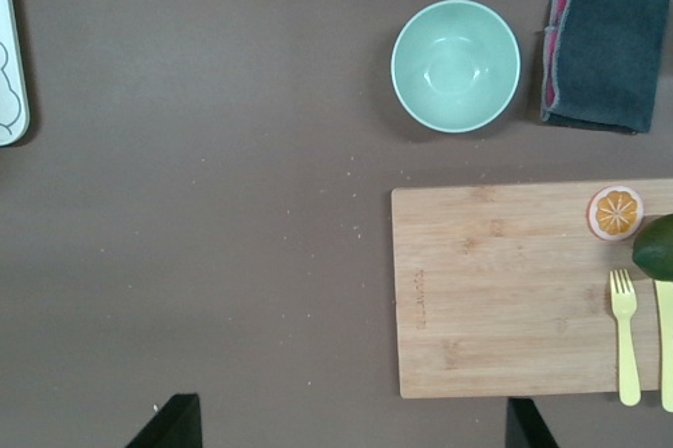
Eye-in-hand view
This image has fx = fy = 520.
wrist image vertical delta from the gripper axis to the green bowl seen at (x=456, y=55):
18 cm up
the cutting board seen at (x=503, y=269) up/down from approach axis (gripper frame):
4 cm down
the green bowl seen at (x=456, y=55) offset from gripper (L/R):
8 cm right
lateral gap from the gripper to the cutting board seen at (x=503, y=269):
13 cm right
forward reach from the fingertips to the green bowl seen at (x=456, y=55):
37 cm
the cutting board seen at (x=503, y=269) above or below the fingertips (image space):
above
